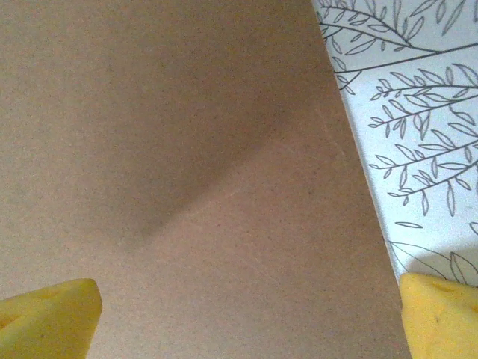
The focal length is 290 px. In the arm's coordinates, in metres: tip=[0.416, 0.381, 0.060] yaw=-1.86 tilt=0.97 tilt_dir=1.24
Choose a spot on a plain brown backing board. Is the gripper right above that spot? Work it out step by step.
Plain brown backing board: at (229, 257)
Spot straight below the gripper: (291, 265)
Offset right in the image ≈ -0.018 m
Offset up in the image ≈ 0.000 m
Image right, in the arm's axes = (cos(yaw), sin(yaw)) = (cos(-1.86), sin(-1.86)) = (-0.285, -0.958)
Image up, in the arm's axes = (-sin(yaw), cos(yaw)) = (0.958, -0.285)
Move = offset right × image right + offset up × image up = -0.018 × (-0.285, -0.958) + 0.000 × (0.958, -0.285) = (0.005, 0.017) m
New position = tip + move = (0.416, 0.381) + (0.005, 0.017) = (0.421, 0.398) m
Length of the move = √(0.005² + 0.017²) = 0.018 m
Lined up (within 0.02 m)? 0.018 < 0.02, so yes
